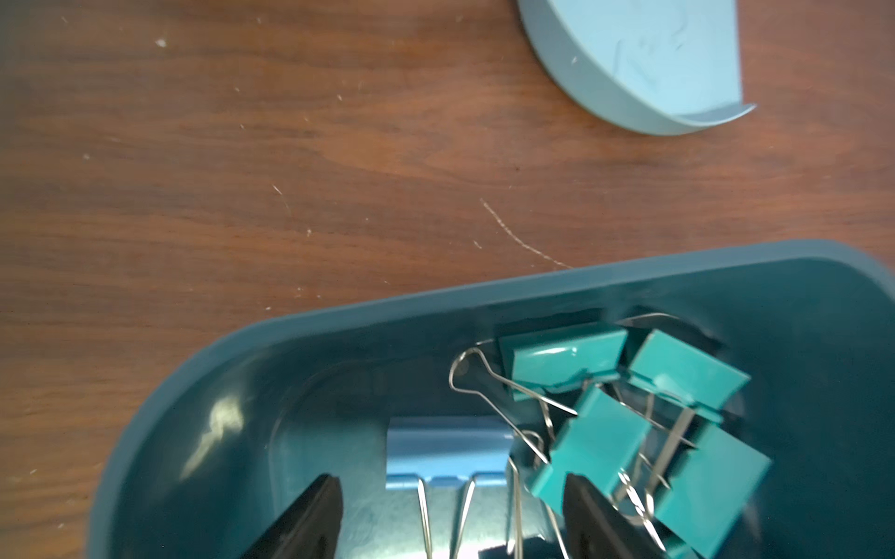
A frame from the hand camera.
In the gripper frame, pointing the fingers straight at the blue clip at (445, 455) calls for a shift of 0.1 centimeters left and 2.2 centimeters down.
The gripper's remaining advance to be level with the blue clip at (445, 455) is 2.4 centimeters.
